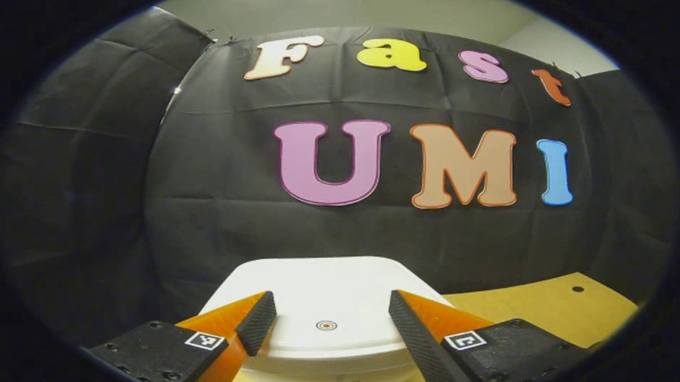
Prompt: Looking at this photo, is point (x=403, y=195) farther from the camera than point (x=353, y=329)?
Response: yes

Prompt: please estimate depth for point (x=251, y=92)
Response: 638 mm

Prompt: Looking at this photo, what's the depth of point (x=264, y=98)?
Response: 634 mm

Prompt: Distance from camera to point (x=474, y=182): does it exceed 300 mm?
Response: yes

Prompt: Work out how far point (x=171, y=106) is from the camera's viewpoint.
Response: 619 mm

